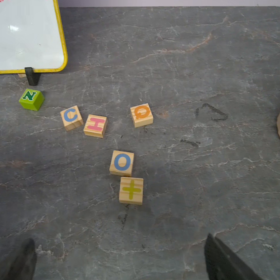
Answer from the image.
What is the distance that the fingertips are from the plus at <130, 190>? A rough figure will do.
Roughly 6 in
